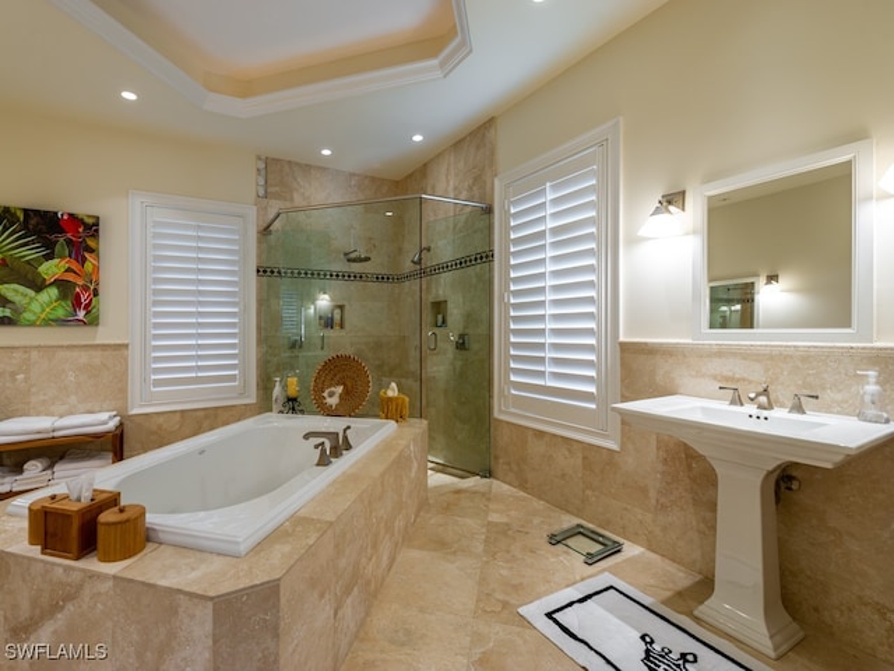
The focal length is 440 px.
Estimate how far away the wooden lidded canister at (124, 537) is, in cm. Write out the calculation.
Opposite edges: (121, 505), (121, 561)
Real span ≈ 15.4 cm
Span in the image = 561 − 505 = 56 px
Distance from the camera = focal length × real span / span in the image = 440 × 15.4 / 56 = 121.0 cm
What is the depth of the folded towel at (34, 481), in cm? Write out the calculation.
Opposite edges: (11, 485), (51, 477)
Real span ≈ 24.1 cm
Span in the image = √((51 − 11)² + (485 − 477)²) = 41 px
Distance from the camera = focal length × real span / span in the image = 440 × 24.1 / 41 = 258.6 cm
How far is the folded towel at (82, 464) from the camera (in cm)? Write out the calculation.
Opposite edges: (53, 469), (111, 453)
Real span ≈ 38.1 cm
Span in the image = √((111 − 53)² + (469 − 453)²) = 60 px
Distance from the camera = focal length × real span / span in the image = 440 × 38.1 / 60 = 279.4 cm
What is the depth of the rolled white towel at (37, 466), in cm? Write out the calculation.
Opposite edges: (22, 469), (52, 462)
Real span ≈ 18.4 cm
Span in the image = √((52 − 22)² + (469 − 462)²) = 31 px
Distance from the camera = focal length × real span / span in the image = 440 × 18.4 / 31 = 261.2 cm
